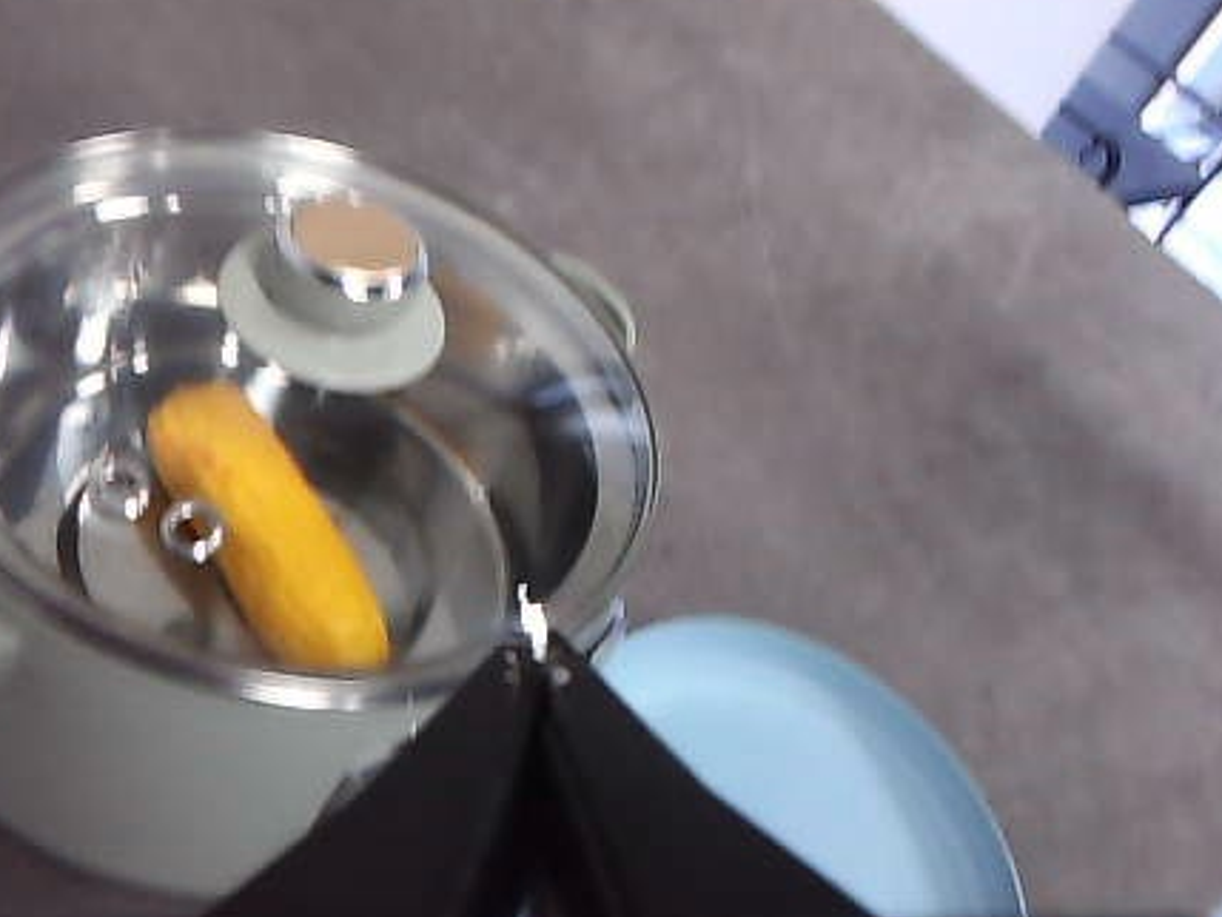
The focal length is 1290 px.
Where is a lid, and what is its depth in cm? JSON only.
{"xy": [314, 320], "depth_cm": 37.4}
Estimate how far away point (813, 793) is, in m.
0.53
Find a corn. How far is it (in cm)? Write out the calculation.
Pixel: (289, 562)
Edge pixels: (221, 562), (321, 501)
Size in pixels = sqrt((321 - 221)^2 + (562 - 501)^2) = 117 px
Physical size: about 3.9 cm
Depth = focal length * physical size / size in pixels = 1290 * 3.9 / 117 = 43.0 cm
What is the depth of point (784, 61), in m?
1.01
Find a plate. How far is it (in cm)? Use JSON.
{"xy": [781, 724], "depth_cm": 54.7}
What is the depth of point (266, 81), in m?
0.76
